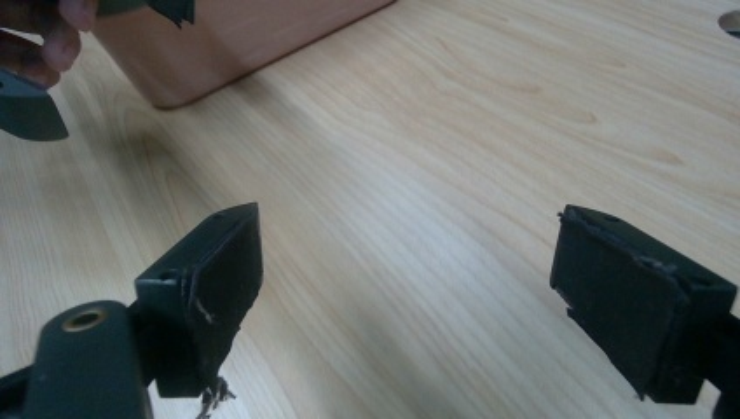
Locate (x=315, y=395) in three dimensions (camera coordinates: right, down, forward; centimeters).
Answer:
(-2.3, 7.8, 15.7)

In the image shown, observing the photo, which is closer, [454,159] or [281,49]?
[454,159]

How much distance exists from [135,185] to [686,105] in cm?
35.0

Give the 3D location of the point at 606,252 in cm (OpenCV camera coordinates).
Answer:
(4.8, 0.9, 7.6)

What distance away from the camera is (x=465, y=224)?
0.654 ft

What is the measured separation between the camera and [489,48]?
11.48 inches

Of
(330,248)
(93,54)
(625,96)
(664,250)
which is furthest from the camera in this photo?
(93,54)

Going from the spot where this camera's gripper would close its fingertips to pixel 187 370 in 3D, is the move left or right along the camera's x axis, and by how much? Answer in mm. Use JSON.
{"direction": "left", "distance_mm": 41}

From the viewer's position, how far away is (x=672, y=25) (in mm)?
288

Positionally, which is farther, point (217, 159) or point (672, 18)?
point (672, 18)

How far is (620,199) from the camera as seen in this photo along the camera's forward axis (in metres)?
0.199

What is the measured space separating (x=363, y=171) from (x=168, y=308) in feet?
0.562

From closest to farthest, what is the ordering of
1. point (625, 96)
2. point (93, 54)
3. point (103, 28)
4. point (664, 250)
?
point (664, 250) < point (103, 28) < point (625, 96) < point (93, 54)

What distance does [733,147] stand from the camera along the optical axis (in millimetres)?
213

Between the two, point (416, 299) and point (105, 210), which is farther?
point (105, 210)

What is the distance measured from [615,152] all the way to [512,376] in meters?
0.146

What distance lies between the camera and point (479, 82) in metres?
0.268

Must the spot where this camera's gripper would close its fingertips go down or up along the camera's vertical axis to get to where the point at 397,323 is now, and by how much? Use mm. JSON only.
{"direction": "down", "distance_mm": 45}

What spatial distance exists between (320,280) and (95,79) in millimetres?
281

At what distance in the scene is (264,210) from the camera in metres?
0.217

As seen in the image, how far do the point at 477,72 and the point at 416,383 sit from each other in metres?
0.217

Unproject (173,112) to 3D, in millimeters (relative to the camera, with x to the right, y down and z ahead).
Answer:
(-145, -72, 280)

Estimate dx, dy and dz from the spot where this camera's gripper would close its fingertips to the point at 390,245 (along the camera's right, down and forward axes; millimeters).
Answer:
(2, 12, 84)

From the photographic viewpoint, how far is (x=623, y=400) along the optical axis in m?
0.145

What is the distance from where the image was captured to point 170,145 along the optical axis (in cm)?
25.8

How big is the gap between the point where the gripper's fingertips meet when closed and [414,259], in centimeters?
8.1

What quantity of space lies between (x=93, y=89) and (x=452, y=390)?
1.133 feet
